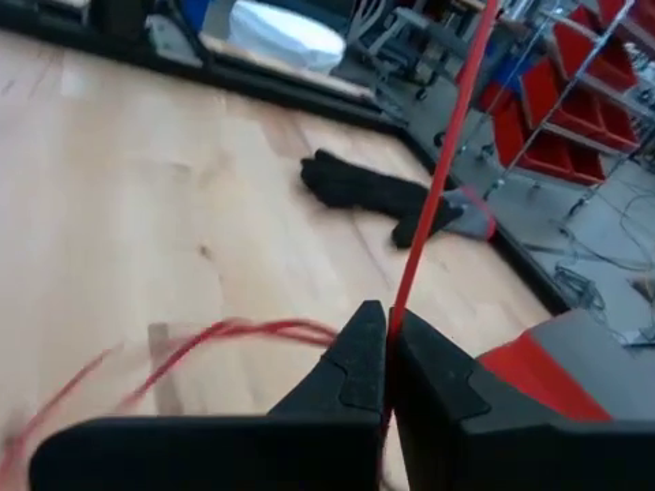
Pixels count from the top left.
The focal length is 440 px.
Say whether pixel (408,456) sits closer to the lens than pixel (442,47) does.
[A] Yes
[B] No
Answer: [A] Yes
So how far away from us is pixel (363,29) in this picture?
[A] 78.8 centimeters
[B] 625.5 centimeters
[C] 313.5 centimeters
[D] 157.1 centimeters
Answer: [C] 313.5 centimeters
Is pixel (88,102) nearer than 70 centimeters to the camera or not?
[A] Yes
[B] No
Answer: [A] Yes
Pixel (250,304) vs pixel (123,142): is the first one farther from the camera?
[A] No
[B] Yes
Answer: [A] No
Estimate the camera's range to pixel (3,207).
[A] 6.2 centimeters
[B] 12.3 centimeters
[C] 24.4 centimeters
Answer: [C] 24.4 centimeters
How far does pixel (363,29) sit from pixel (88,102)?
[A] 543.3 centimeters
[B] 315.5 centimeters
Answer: [B] 315.5 centimeters
